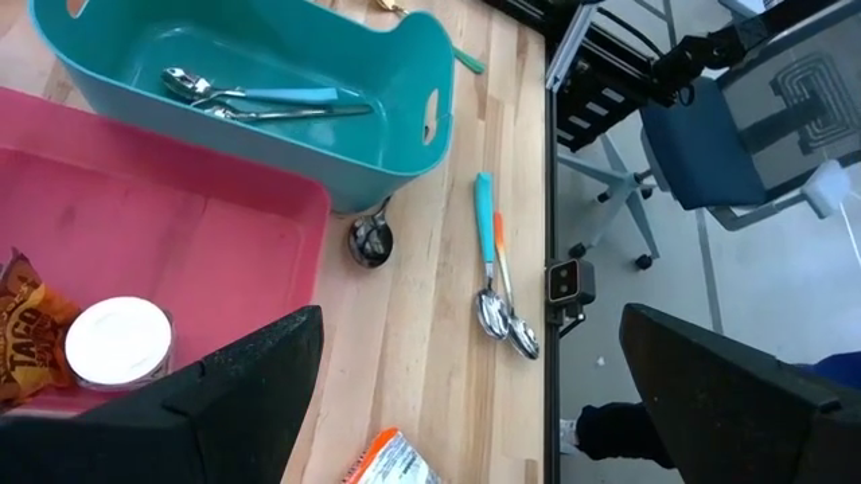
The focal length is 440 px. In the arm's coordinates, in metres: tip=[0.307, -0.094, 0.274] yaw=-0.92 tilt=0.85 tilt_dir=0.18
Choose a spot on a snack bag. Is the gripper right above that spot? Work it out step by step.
Snack bag: at (20, 335)
Spot straight below the gripper: (284, 391)
Gap right in the image ≈ -0.144 m
Gap up in the image ≈ 0.017 m
Image right, in the arm's axes = (cos(yaw), sin(yaw)) = (cos(-0.92), sin(-0.92)) = (0.606, -0.796)
Image up, in the arm's axes = (-sin(yaw), cos(yaw)) = (0.796, 0.606)
Move = gap right · image right + gap up · image up = -0.144 · (0.606, -0.796) + 0.017 · (0.796, 0.606) = (-0.074, 0.125) m
New position = tip + move = (0.307, -0.094) + (-0.074, 0.125) = (0.233, 0.031) m
Distance to move = √((-0.074)² + 0.125²) = 0.145 m
Lined up (within 0.02 m)? 0.145 ≥ 0.02, so no
